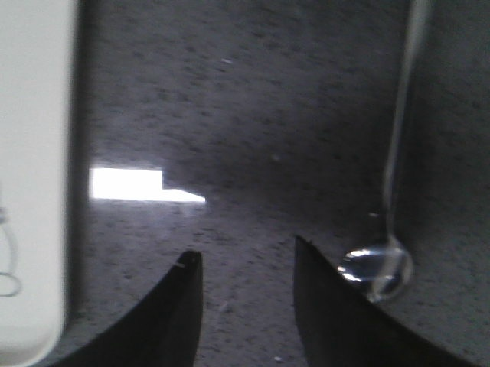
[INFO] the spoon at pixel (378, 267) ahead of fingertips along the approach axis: 2.7 inches
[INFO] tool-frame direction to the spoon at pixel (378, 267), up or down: Down
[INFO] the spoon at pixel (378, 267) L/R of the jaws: Right
